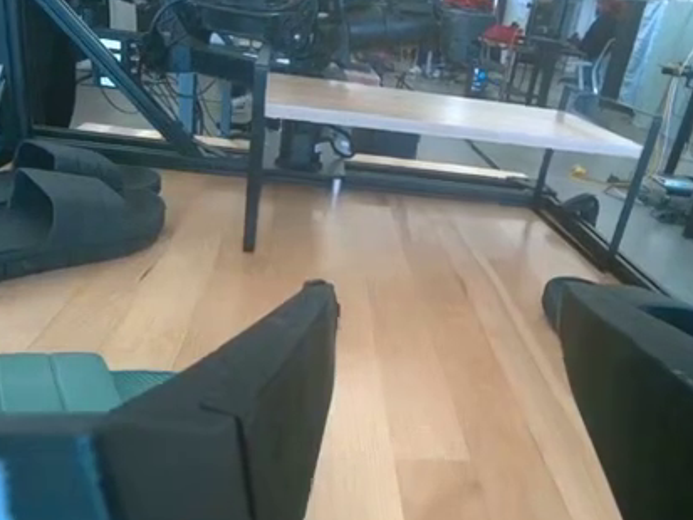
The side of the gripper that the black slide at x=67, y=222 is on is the left.
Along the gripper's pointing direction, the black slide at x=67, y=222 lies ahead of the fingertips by 0.30 m.
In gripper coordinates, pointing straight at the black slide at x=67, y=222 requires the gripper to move down.
